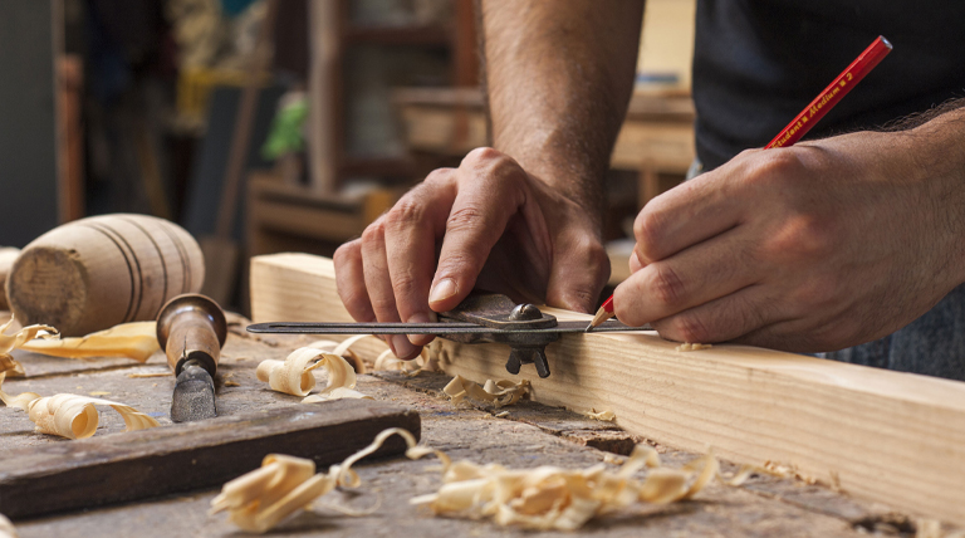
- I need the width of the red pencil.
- 0.7 centimetres
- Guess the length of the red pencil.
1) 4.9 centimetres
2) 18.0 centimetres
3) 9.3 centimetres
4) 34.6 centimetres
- 2)
